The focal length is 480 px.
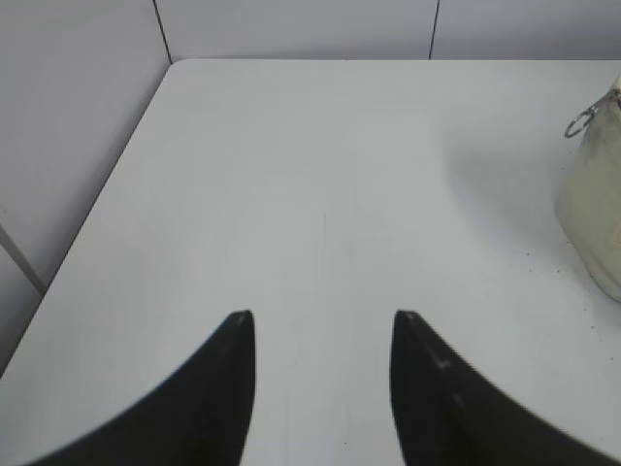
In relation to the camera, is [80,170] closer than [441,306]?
No

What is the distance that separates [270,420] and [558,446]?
1.005ft

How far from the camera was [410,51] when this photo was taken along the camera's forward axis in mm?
699

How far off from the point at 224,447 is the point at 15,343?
1.355 feet

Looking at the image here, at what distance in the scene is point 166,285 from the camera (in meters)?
0.42

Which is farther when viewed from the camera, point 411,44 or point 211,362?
point 411,44

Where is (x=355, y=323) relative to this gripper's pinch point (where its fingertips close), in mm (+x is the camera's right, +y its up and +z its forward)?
(34, -52, 272)

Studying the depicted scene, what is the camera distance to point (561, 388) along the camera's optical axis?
0.35 m

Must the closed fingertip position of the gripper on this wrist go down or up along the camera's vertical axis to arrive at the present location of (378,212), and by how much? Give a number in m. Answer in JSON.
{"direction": "up", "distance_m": 0.040}

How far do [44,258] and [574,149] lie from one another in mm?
554

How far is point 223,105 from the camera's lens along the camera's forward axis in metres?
0.60

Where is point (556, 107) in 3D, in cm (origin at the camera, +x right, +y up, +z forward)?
(29.3, 13.1, 57.5)

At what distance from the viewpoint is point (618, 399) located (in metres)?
0.35

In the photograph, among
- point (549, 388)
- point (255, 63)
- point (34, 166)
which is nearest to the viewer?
point (549, 388)

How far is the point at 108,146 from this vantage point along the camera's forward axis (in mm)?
557

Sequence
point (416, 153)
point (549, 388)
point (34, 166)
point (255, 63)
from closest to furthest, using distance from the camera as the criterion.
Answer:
point (549, 388)
point (34, 166)
point (416, 153)
point (255, 63)

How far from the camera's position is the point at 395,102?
593 millimetres

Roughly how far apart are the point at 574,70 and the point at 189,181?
508 mm

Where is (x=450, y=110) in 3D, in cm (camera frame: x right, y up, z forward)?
(16.9, 12.9, 57.8)

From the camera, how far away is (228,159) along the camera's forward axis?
532mm

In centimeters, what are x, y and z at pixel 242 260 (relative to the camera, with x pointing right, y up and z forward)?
(-6.3, -4.0, 43.8)

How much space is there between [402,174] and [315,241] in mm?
128

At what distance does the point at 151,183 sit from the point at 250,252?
15.0 centimetres

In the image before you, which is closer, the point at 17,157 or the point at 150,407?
the point at 150,407

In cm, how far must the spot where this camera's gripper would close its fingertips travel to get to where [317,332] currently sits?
27.5

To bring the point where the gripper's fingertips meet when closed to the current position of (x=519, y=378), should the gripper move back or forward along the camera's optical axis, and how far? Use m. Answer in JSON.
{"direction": "forward", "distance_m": 0.240}

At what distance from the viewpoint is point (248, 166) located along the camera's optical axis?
0.52 m
